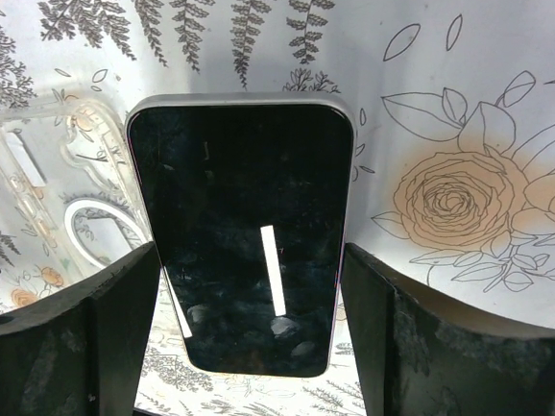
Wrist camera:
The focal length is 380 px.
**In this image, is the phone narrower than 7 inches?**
yes

